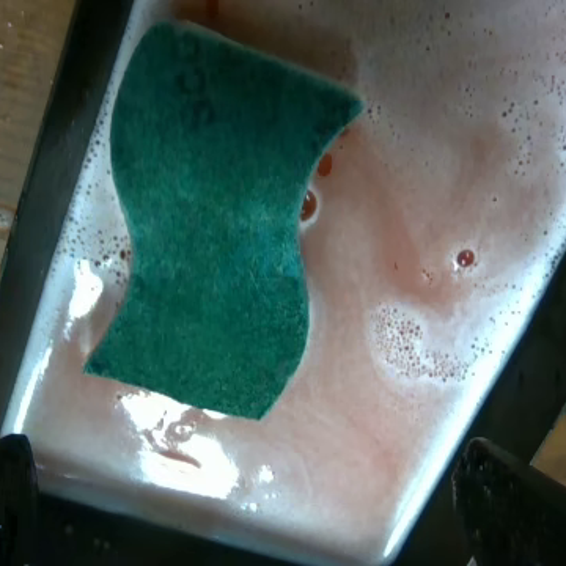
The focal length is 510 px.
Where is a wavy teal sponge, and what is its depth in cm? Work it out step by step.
Pixel: (228, 120)
Edge pixels: (169, 395), (251, 49)
Apparent size = sqrt((251 - 169)**2 + (395 - 49)**2) = 356 px
Actual size ~ 11.9 cm
Distance from the camera = focal length * actual size / apparent size = 510 * 11.9 / 356 = 17.0 cm
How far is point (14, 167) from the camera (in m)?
0.18
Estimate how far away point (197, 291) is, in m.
0.17
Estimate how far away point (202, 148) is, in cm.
15.9
